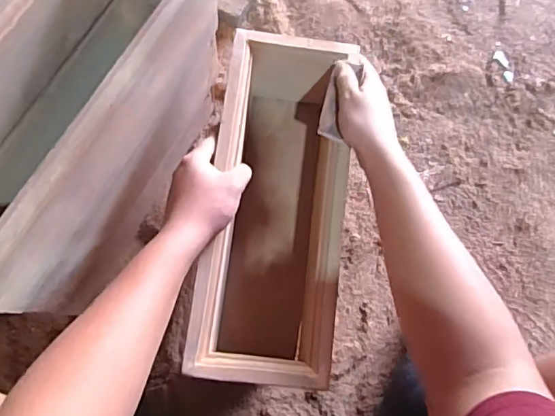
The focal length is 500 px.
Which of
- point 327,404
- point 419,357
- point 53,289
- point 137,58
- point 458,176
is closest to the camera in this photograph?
point 419,357

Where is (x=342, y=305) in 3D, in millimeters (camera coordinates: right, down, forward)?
(104, 156, 799)

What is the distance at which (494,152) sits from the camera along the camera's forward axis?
87.0 cm

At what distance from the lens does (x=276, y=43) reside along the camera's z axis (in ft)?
1.970

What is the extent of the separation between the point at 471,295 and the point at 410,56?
0.591 meters

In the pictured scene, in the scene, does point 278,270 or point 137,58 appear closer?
point 137,58

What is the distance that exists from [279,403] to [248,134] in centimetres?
40.2

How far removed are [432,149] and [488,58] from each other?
20.9 centimetres

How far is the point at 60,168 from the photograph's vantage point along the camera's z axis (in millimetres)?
454

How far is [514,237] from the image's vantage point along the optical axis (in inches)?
33.03

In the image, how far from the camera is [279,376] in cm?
50.9

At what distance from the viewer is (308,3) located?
0.914 metres

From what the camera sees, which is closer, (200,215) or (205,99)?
(200,215)

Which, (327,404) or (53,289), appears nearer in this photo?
(53,289)

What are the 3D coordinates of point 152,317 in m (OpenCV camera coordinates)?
(-0.108, 0.094, 0.437)

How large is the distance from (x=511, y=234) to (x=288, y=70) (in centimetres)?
49.3

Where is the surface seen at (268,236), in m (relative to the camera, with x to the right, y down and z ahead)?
(-0.012, 0.039, 0.676)

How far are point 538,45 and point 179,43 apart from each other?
704 millimetres

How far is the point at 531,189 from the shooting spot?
862 mm

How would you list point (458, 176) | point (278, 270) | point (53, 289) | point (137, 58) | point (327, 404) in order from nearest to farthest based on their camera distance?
point (137, 58)
point (53, 289)
point (278, 270)
point (327, 404)
point (458, 176)

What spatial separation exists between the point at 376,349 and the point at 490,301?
1.254 ft

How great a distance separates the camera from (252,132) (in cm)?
71.4

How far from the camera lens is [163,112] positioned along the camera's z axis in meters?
0.614
